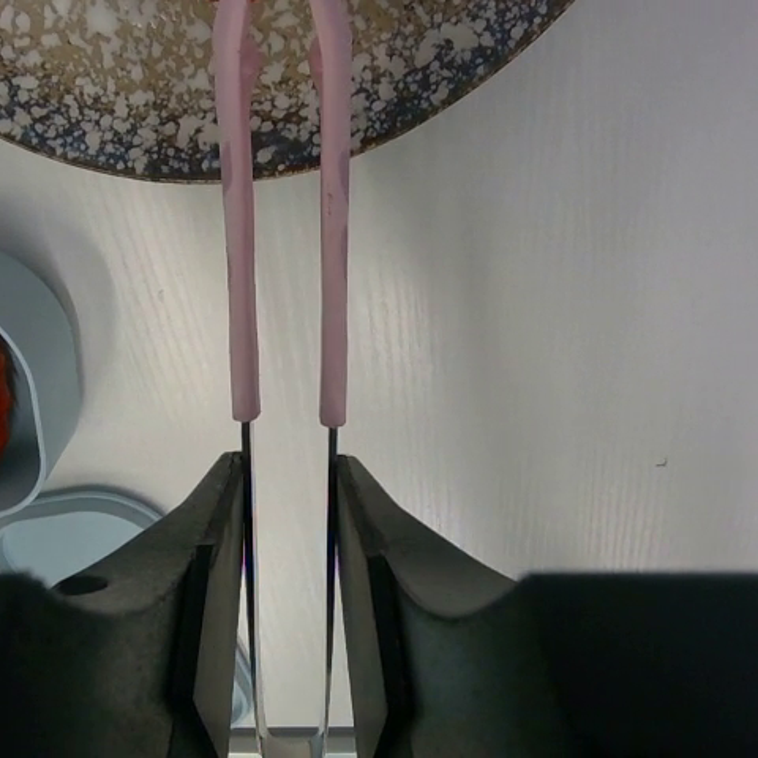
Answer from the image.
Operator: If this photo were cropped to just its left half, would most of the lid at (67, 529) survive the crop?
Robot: yes
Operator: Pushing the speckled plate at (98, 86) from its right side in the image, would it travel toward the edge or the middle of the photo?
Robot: the edge
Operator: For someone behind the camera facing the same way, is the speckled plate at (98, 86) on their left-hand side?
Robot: yes
